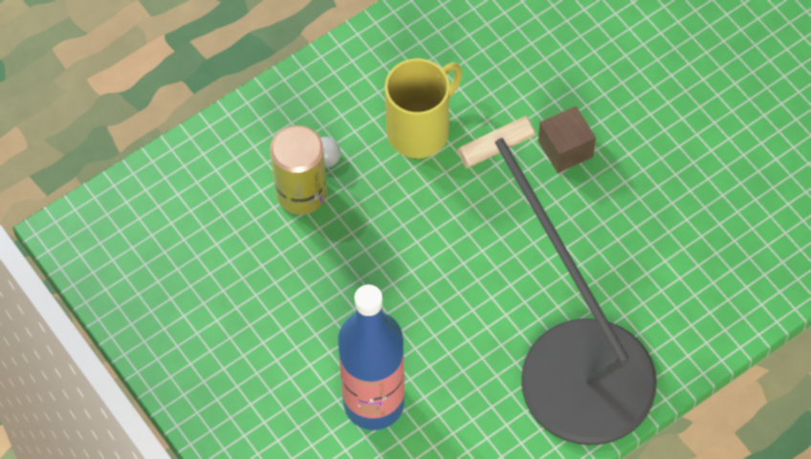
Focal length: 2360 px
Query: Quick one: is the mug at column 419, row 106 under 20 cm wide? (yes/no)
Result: Yes
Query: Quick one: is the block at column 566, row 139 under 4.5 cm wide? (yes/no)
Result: No
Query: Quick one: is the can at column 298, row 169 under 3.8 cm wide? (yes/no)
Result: No
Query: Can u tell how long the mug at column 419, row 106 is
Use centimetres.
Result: 13
